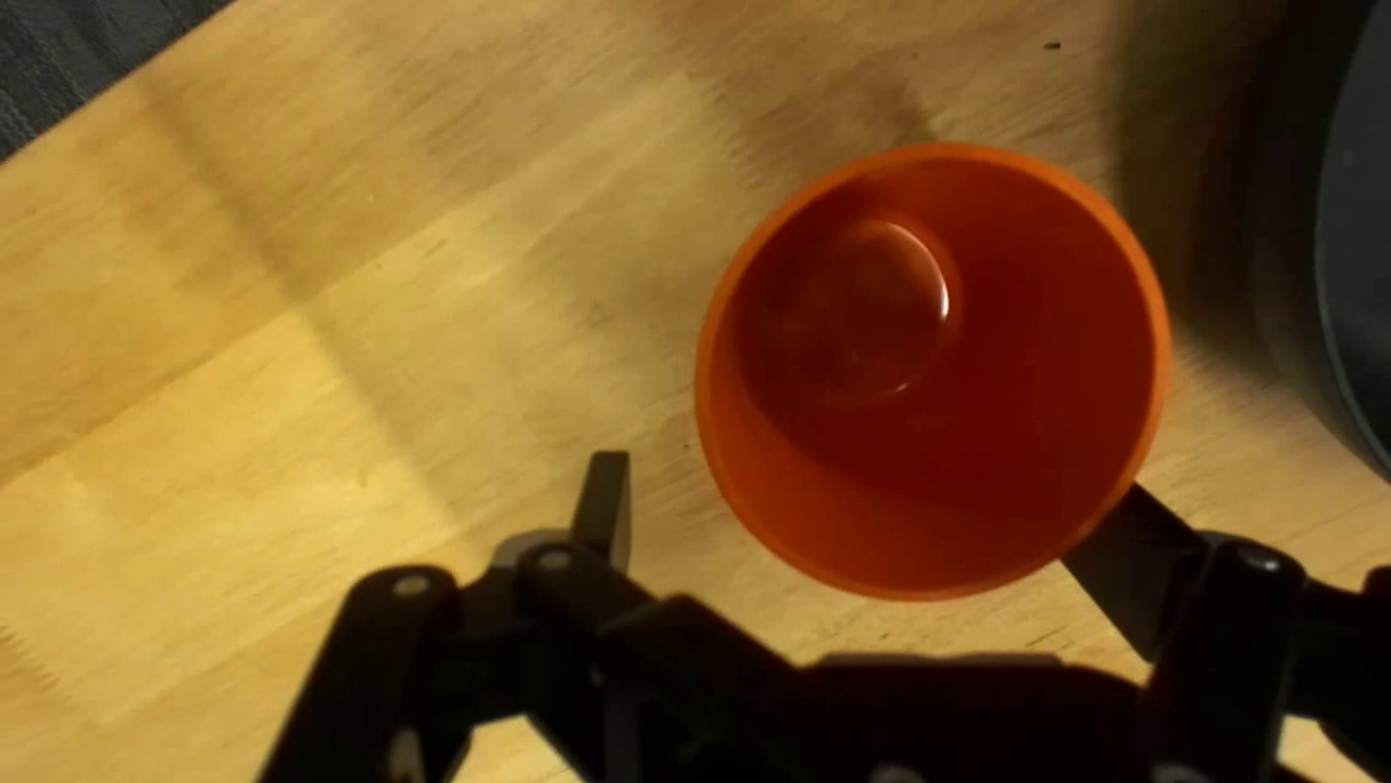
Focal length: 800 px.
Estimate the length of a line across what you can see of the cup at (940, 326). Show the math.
Actual size: about 7.9 cm
Opposite edges: (878, 596), (983, 147)
Size in pixels = sqrt((983 - 878)^2 + (596 - 147)^2) = 461 px
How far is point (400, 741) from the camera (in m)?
0.08
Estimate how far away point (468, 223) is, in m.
0.21
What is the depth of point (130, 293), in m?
0.21
